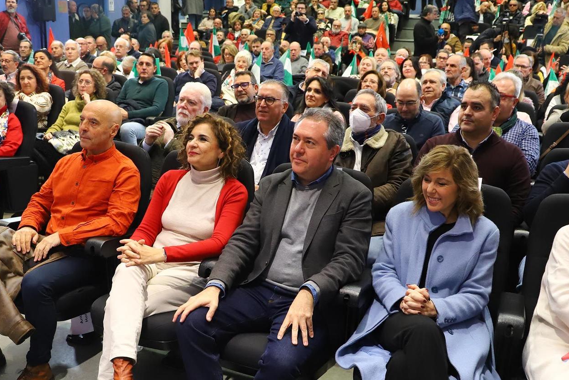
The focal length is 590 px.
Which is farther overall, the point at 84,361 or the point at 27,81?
the point at 27,81

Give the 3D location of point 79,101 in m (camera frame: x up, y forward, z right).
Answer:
(0.66, 4.38, -1.53)

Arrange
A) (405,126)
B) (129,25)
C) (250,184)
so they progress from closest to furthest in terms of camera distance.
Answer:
(250,184) < (405,126) < (129,25)

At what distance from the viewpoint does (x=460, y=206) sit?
2146mm

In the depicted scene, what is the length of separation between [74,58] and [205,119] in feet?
17.1

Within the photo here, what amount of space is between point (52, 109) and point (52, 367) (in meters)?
2.53

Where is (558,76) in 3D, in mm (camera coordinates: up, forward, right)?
(1491, 8181, 3616)

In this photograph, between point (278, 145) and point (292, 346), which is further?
point (278, 145)

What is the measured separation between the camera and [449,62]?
18.2ft

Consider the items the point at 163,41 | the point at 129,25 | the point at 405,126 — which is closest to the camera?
the point at 405,126

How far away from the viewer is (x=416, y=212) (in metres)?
2.20

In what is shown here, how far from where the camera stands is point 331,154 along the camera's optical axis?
2347 millimetres

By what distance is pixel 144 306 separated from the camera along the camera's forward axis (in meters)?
2.17

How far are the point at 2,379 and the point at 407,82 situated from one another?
282cm

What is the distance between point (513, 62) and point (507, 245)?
4952 millimetres

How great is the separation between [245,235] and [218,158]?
0.38m

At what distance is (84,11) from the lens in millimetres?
11808

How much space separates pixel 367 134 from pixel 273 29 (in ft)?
29.3

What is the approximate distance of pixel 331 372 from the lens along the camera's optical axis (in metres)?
2.67

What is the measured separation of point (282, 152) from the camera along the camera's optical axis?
10.7 feet

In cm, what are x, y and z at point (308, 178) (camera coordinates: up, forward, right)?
(5, 235, 9)

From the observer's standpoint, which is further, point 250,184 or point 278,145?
point 278,145

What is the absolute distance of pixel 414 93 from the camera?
12.3ft
